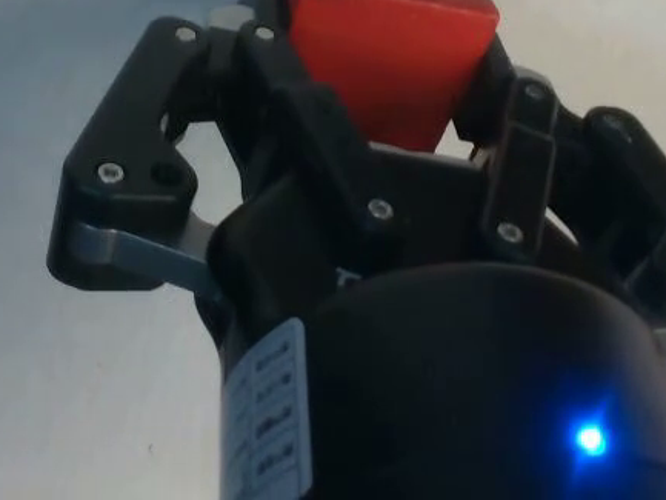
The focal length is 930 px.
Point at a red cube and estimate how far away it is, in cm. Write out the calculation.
Location: (382, 17)
Edge pixels: (287, 8), (486, 49)
Size in the image = √((486 − 287)² + (49 − 8)²) = 203 px
Physical size ≈ 4.6 cm
Depth = focal length × physical size ÷ size in the image = 930 × 4.6 ÷ 203 = 21.1 cm
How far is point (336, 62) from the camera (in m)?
0.212
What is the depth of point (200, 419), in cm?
46.3
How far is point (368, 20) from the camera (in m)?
0.207
